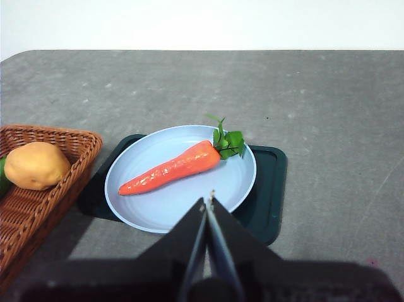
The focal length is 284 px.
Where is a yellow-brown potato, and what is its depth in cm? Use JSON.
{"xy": [36, 165], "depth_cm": 35.6}
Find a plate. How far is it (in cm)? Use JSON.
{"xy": [157, 211], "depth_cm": 35.4}
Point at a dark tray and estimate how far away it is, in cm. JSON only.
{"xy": [268, 208], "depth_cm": 34.4}
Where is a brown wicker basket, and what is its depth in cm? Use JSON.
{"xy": [25, 233], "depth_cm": 28.1}
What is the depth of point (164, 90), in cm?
59.9
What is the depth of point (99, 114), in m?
0.56
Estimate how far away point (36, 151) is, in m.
0.37
